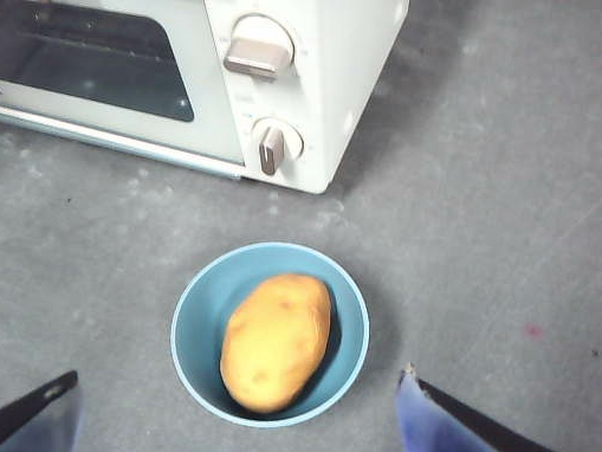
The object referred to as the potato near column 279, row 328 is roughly 9 cm long.
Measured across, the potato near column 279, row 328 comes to 6 cm.
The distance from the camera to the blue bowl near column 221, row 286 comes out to 36 cm.
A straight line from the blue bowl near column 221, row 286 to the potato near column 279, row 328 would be 6 cm long.
